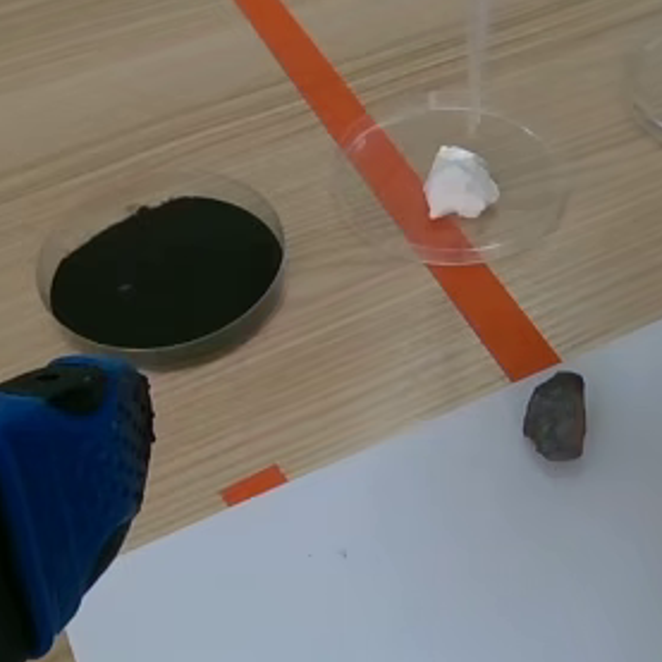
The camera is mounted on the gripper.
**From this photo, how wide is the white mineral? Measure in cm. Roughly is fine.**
3

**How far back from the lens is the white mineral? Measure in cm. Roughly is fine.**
36

